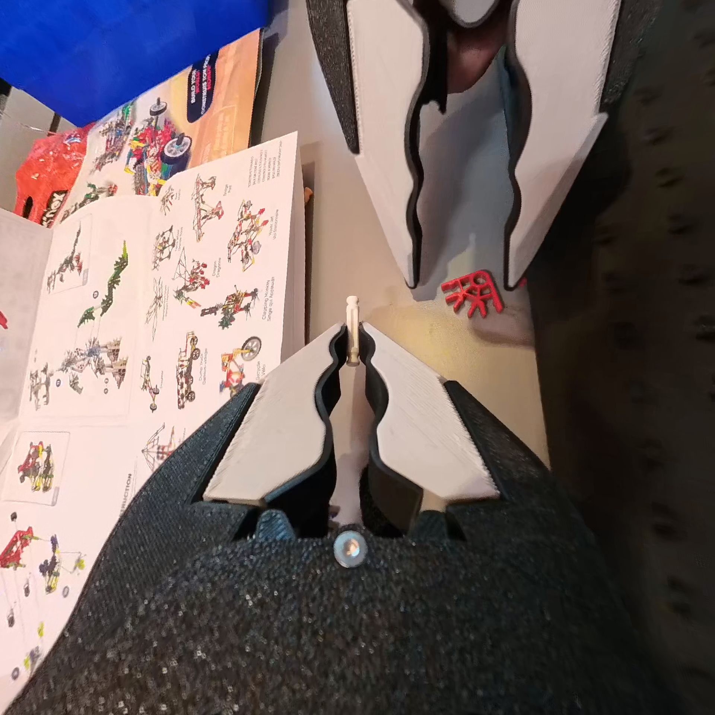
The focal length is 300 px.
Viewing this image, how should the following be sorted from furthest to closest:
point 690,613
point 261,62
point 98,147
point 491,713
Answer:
1. point 98,147
2. point 261,62
3. point 690,613
4. point 491,713

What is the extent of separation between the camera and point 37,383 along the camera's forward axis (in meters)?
0.262

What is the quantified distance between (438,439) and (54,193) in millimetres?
479

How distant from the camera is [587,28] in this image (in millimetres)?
82

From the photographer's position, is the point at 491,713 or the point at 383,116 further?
the point at 383,116

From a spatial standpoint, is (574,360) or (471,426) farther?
(574,360)

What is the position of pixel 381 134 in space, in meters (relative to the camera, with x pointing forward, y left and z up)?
(0.113, -0.009, 0.084)

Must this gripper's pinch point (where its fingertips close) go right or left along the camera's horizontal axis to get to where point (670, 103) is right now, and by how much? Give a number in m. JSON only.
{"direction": "right", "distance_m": 0.133}

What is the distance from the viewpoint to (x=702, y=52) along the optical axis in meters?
0.127

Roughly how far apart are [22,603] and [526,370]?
0.366m

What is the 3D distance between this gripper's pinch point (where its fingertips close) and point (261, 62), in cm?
25.7

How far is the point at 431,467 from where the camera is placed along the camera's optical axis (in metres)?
0.069

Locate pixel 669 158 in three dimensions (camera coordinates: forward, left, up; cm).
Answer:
(12.3, -12.8, 8.1)

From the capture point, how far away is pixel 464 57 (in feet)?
0.389

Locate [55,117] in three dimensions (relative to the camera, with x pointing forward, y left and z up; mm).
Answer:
(391, 393, 313)

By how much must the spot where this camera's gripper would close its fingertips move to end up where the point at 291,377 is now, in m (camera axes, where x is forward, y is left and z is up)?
(-0.054, 0.022, -0.022)

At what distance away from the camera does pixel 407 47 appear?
0.315 feet

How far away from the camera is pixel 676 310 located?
111 mm

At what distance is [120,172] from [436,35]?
1.058 ft

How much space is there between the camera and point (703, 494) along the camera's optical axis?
3.84 inches

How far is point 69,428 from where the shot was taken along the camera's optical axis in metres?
0.240

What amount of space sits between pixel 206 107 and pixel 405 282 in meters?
0.249

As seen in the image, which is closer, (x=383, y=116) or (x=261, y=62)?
(x=383, y=116)

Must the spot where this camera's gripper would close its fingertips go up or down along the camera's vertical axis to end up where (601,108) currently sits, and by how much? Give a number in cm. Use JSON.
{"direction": "up", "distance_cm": 6.0}

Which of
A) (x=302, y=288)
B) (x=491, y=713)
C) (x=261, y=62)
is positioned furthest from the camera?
(x=261, y=62)

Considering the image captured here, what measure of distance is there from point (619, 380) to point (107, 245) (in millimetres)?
351

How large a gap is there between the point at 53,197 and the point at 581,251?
1.617 ft
